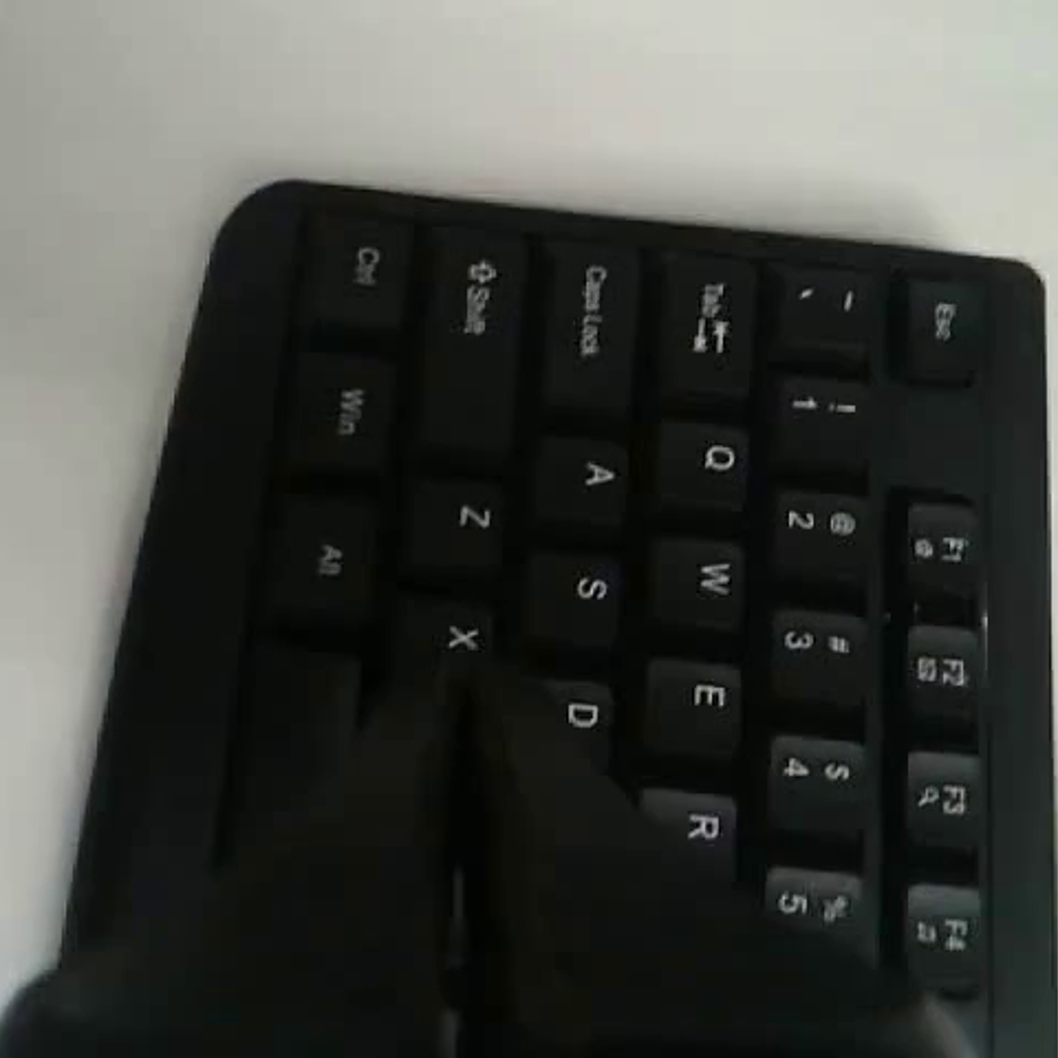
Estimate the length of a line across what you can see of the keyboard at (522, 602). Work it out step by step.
True span ≈ 14.0 cm
Edges: (139, 558), (1048, 663)
Span in pixels = √((1048 - 139)² + (663 - 558)²) = 915 px
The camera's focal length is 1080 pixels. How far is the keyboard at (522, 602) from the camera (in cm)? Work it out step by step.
Depth = focal length · true span / span in pixels = 1080 · 14.0 / 915 = 16.5 cm
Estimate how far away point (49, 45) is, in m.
0.195
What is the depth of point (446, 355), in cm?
17.1
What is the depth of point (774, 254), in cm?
18.1
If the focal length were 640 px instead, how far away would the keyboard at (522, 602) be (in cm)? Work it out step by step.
Depth = focal length · true span / span in pixels = 640 · 14.0 / 915 = 9.8 cm
